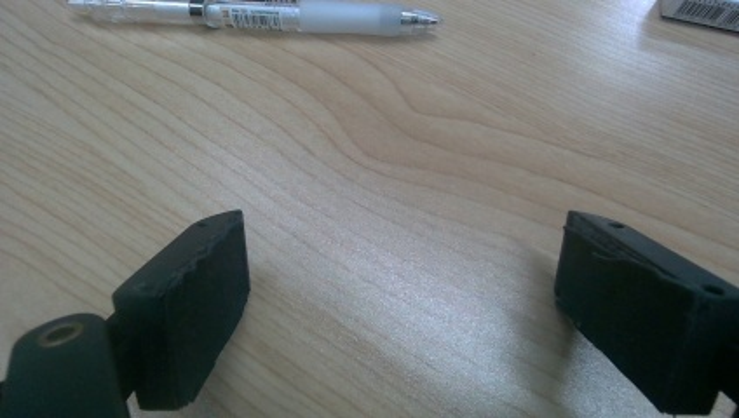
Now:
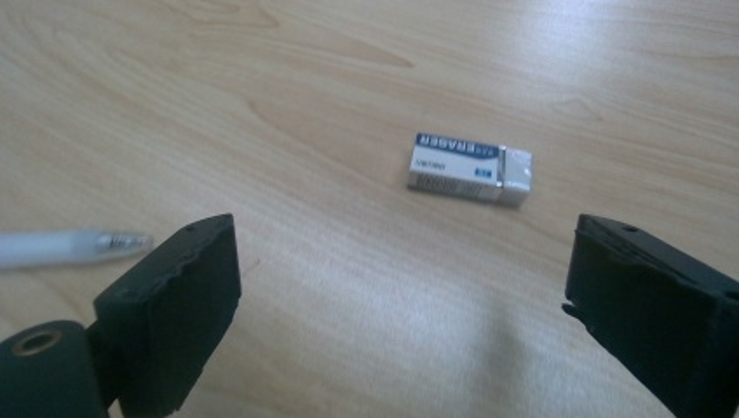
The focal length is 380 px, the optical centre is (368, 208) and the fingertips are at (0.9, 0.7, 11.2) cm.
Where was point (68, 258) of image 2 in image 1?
[374, 29]
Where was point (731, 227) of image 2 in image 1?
out of view
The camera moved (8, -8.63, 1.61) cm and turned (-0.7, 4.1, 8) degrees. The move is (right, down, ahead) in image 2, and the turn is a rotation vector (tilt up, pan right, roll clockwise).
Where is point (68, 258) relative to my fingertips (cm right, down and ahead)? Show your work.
Match in image 1: (374, 29)
Lens distortion: small
Corrected for the turn = (374, 29) rotated by (0.7, -4.1, -8) degrees = (321, 25)
Disparity in x = 321 - 68 = 253 px
Pixels from centre = 321 - 368 = -47 px
Depth = (focal length × move right - pixels from centre × move ahead) / disparity = (380 × 8 - (-47) × 1.61) / 253 = (3040 - (-75.67)) / 253 = 3115.67 / 253 = 12.3 cm
Right of the camera = (x - centre x) × depth / focal length = (68 - 368) × 12.3 / 380 = -9.7 cm
Down from the camera = (y - centre y) × depth / focal length = (258 - 208) × 12.3 / 380 = 1.6 cm
Offset = (right, down, depth) - fingertips = (-9.7, 1.6, 12.3) - (0.9, 0.7, 11.2) = (-10.6, 0.9, 1.1) cm
Is that point where the fingertips would close? no
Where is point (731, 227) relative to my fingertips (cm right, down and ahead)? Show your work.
Match in image 1: out of view, so can't triangulate
Depth ≈ 13.5 cm
Right of the camera = (x - centre x) × depth / focal length = (731 - 368) × 13.5 / 380 = 12.9 cm
Down from the camera = (y - centre y) × depth / focal length = (227 - 208) × 13.5 / 380 = 0.7 cm
Offset = (right, down, depth) - fingertips = (12.9, 0.7, 13.5) - (0.9, 0.7, 11.2) = (12.0, 0.0, 2.3) cm
Is that point where the fingertips would close? no
